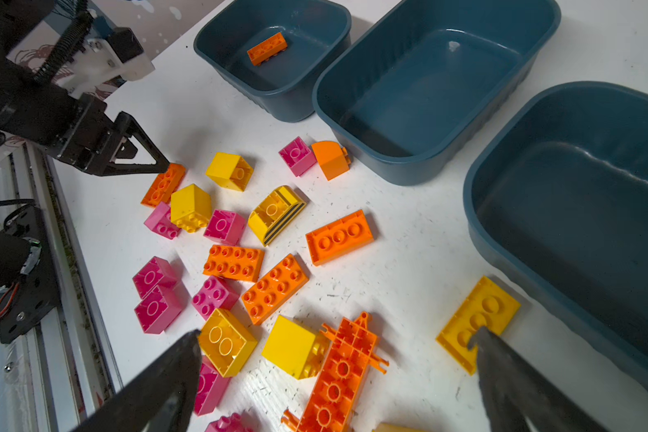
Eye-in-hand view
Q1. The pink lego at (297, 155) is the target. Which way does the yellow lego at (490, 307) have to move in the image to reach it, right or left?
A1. Left

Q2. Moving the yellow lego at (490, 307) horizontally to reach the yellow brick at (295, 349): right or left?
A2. Left

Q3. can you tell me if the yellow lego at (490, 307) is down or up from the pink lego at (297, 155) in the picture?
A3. Down

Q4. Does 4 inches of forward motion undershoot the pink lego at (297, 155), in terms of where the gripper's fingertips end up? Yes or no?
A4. Yes

